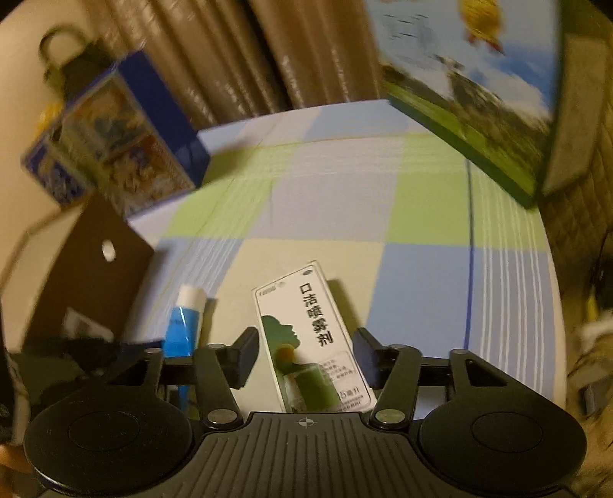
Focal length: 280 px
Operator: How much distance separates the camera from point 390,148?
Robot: 31.4 centimetres
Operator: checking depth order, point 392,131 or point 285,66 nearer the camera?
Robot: point 392,131
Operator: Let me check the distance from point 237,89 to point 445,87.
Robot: 148.0 centimetres
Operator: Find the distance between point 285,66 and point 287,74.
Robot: 4.7 centimetres
